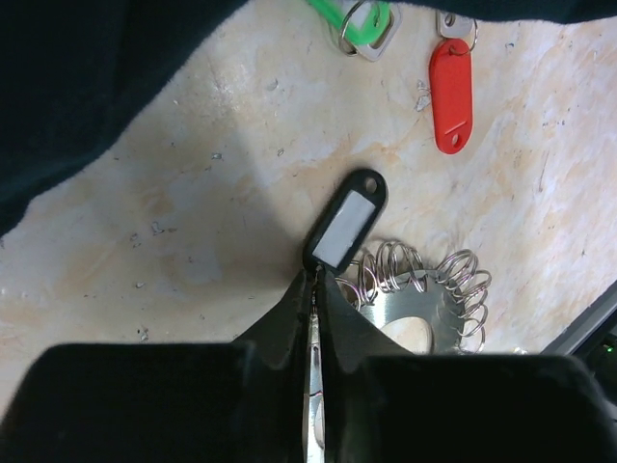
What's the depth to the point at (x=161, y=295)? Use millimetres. Roughly 122 mm.
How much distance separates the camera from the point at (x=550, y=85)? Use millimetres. 199 mm or so.
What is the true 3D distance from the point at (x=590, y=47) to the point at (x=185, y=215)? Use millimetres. I'd say 235 mm.
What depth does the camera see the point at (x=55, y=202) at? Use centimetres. Looks like 10 cm.
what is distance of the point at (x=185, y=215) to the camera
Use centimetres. 12 cm from the camera.
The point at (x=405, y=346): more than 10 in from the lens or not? no
